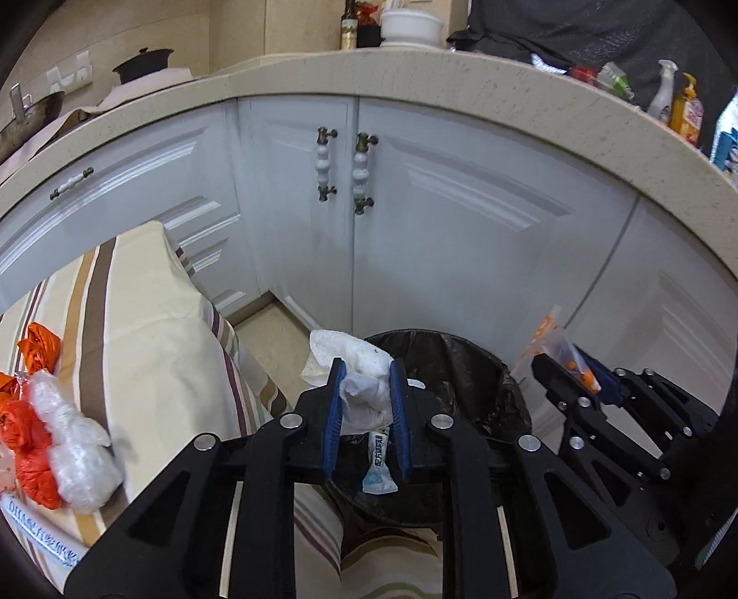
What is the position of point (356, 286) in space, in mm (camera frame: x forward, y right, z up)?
(529, -25, 21)

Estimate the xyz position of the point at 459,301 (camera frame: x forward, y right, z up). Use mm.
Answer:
(370, 120, -4)

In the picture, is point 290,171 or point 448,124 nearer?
point 448,124

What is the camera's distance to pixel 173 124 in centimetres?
41.2

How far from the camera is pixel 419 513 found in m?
0.245

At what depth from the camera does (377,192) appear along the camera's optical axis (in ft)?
1.230

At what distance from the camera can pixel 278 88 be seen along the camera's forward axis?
1.179ft

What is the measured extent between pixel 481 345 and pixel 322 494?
0.286 m

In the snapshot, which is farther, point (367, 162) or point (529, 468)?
point (367, 162)

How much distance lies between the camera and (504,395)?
0.322m

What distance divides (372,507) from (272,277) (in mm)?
733

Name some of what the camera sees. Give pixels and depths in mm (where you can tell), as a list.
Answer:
- clear plastic wad [74,442]
- striped cloth [152,322]: 169 mm
- crumpled white tissue [357,368]: 125 mm
- black liner [475,368]: 377 mm
- stone counter [415,69]: 208 mm

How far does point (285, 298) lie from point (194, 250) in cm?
31.7

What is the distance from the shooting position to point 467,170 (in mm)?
268

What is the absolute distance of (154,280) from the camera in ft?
0.668

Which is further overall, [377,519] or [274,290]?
[274,290]

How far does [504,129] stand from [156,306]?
343 millimetres

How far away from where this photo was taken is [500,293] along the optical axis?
316mm
